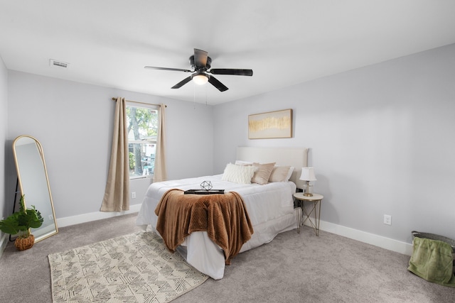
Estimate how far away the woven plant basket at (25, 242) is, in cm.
271.1
